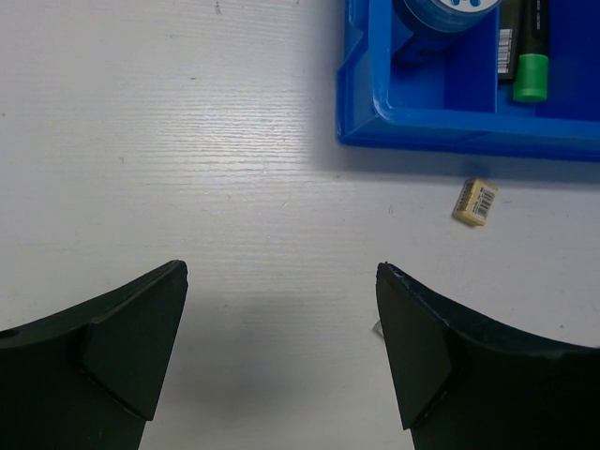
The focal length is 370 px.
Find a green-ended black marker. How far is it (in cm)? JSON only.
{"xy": [532, 72], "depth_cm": 27.8}
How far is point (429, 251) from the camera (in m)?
0.290
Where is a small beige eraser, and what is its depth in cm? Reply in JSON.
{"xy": [478, 194], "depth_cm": 28.3}
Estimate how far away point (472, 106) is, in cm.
25.0
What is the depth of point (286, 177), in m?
0.269
